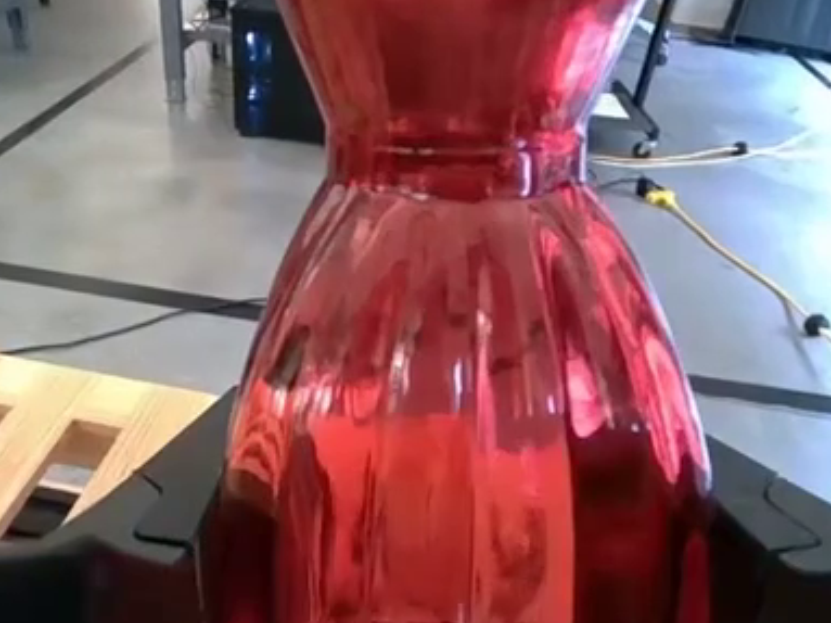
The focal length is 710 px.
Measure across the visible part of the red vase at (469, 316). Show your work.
Real span ≈ 4.2 cm
Edge pixels: (265, 316), (660, 316)
Span in the image = 660 - 265 = 395 px
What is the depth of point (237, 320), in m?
1.864
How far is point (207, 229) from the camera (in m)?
2.211
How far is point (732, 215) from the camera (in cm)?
261.3
